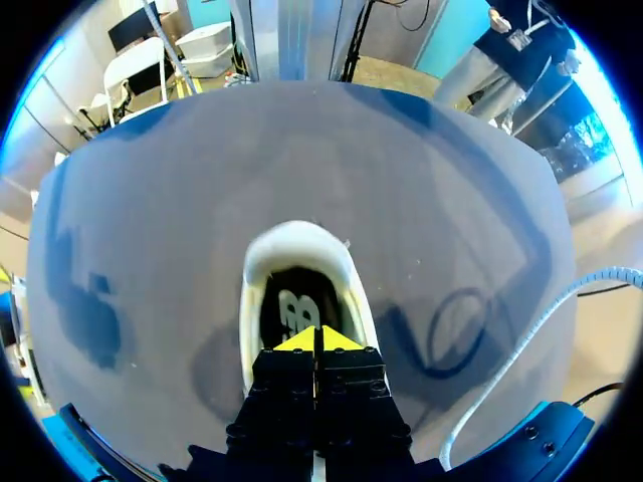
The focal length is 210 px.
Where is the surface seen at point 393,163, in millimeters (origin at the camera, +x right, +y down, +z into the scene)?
(88, -99, 230)

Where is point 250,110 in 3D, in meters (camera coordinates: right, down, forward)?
(-0.093, -0.180, 0.232)

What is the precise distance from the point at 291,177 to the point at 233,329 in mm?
164

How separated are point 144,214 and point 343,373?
0.267 m

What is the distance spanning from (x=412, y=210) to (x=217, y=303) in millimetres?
225

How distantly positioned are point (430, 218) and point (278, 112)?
0.752 ft

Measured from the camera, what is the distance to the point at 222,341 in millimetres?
173

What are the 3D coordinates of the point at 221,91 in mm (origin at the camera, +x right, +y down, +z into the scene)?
(-152, -238, 239)

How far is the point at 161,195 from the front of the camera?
19.7 centimetres

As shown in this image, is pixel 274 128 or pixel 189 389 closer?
pixel 189 389

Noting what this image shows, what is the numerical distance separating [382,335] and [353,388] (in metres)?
0.138

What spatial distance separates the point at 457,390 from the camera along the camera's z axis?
0.575 feet

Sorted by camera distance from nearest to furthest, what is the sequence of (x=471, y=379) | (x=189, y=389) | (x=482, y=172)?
(x=189, y=389) → (x=471, y=379) → (x=482, y=172)

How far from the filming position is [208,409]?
152mm

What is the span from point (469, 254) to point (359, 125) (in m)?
0.215

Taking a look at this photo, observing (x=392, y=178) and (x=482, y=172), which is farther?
(x=482, y=172)

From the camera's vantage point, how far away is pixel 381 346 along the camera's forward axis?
184 mm

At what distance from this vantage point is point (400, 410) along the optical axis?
0.168 meters

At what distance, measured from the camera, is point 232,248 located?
193mm

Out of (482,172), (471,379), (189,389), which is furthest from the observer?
(482,172)

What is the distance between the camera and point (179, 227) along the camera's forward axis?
7.57 inches

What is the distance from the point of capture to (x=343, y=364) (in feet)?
0.244

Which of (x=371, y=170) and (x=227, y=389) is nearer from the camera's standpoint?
(x=227, y=389)
